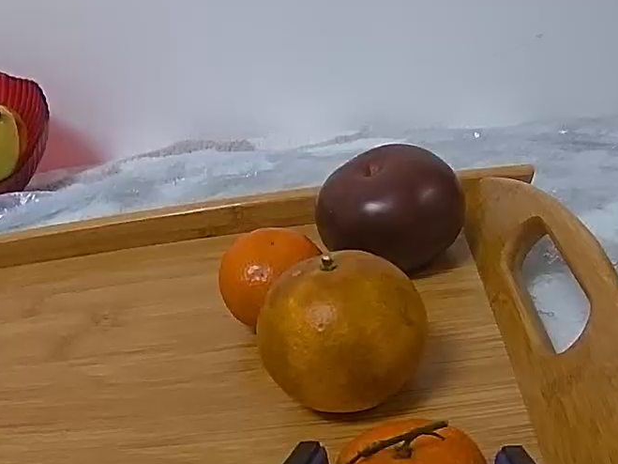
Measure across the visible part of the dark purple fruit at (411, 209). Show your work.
Real span ≈ 6.0 cm
Edges: (325, 184), (463, 224)
Span in pixels = √((463 − 325)² + (224 − 184)²) = 144 px
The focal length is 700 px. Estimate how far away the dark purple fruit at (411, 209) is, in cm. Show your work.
Depth = focal length × real span / span in pixels = 700 × 6.0 / 144 = 29.2 cm
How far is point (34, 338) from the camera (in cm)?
27.7
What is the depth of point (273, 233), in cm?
25.8
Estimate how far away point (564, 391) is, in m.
0.200
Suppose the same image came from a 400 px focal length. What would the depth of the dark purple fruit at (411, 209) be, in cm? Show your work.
Depth = focal length × real span / span in pixels = 400 × 6.0 / 144 = 16.7 cm
